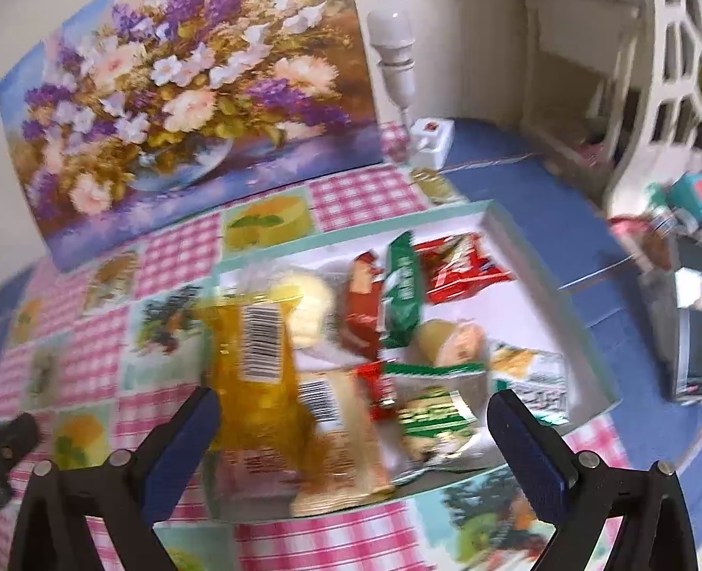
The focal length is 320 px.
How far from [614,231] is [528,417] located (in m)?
0.376

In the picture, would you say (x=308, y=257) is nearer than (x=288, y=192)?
Yes

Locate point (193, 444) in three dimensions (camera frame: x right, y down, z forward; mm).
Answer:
(-47, 47, 79)

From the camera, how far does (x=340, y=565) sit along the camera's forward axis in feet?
0.481

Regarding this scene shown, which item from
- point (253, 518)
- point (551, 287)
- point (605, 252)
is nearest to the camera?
point (253, 518)

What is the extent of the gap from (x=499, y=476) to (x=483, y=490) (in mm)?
15

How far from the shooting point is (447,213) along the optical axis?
1.017 ft

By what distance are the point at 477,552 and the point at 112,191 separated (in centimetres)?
58.4

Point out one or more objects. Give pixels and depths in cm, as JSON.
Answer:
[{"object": "socket block", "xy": [432, 145], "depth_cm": 38.8}, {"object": "long yellow packet", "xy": [257, 372], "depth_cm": 16.3}]

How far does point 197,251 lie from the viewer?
36.5cm

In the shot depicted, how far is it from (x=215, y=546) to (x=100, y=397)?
7.97 inches

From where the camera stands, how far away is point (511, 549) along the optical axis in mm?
135

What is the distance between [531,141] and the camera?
48.8 cm

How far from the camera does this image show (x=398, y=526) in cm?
16.2

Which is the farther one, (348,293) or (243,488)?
(348,293)

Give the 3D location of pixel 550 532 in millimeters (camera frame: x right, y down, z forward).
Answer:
(135, 165, 134)

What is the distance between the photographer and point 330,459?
0.520 ft

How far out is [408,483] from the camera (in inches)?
6.74
